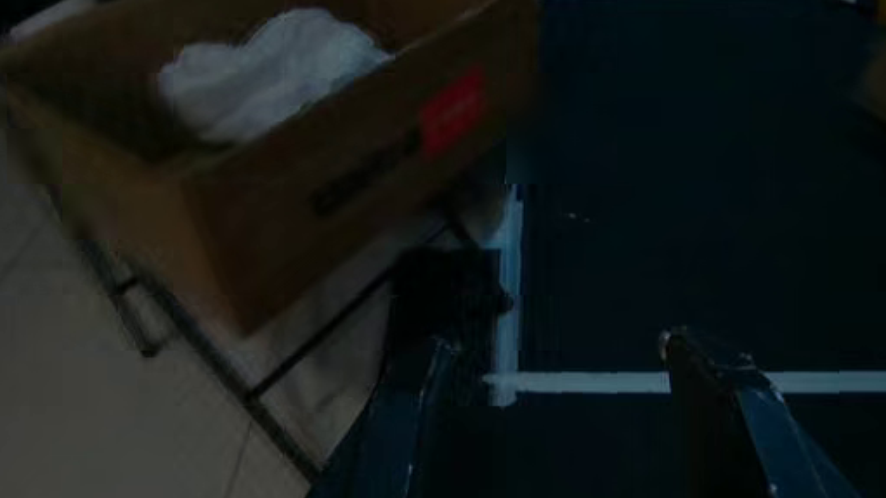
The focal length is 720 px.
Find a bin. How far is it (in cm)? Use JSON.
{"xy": [241, 224], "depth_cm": 57.4}
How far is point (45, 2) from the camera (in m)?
0.783
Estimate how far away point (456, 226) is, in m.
1.065
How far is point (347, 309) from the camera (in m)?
0.958
